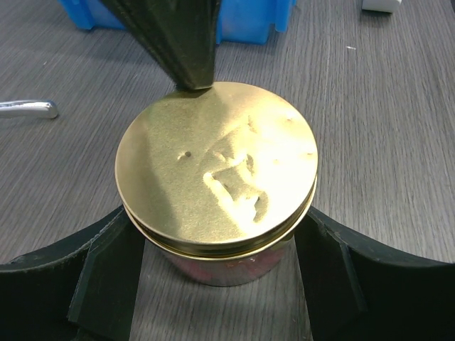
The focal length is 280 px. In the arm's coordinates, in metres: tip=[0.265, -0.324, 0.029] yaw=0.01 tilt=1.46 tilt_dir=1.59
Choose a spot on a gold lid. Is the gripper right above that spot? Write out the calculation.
Gold lid: at (217, 163)
Where the gripper would land: (221, 206)
Offset right in the image ≈ 0.003 m
Offset up in the image ≈ -0.006 m (measured in the arm's xy plane; from this camera angle, the point appears above the landing spot)
Image right, in the arm's axes = (cos(yaw), sin(yaw)) = (cos(0.01), sin(0.01)) = (1.000, 0.010)
Image up, in the arm's axes = (-sin(yaw), cos(yaw)) = (-0.010, 1.000)
Move = offset right × image right + offset up × image up = 0.003 × (1.000, 0.010) + (-0.006) × (-0.010, 1.000) = (0.003, -0.006) m
New position = tip + move = (0.265, -0.324) + (0.003, -0.006) = (0.268, -0.330) m
Length of the move = √(0.003² + (-0.006)²) = 0.007 m
Lined up (within 0.02 m)? 0.007 < 0.02, so yes
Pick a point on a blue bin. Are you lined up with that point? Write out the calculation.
Blue bin: at (245, 20)
Where the gripper would land: (221, 206)
Offset right in the image ≈ 0.020 m
Offset up in the image ≈ 0.170 m
Image right, in the arm's axes = (cos(yaw), sin(yaw)) = (cos(0.01), sin(0.01)) = (1.000, 0.010)
Image up, in the arm's axes = (-sin(yaw), cos(yaw)) = (-0.010, 1.000)
Move = offset right × image right + offset up × image up = 0.020 × (1.000, 0.010) + 0.170 × (-0.010, 1.000) = (0.018, 0.170) m
New position = tip + move = (0.265, -0.324) + (0.018, 0.170) = (0.283, -0.154) m
Length of the move = √(0.018² + 0.170²) = 0.171 m
Lined up (within 0.02 m)? 0.171 ≥ 0.02, so no
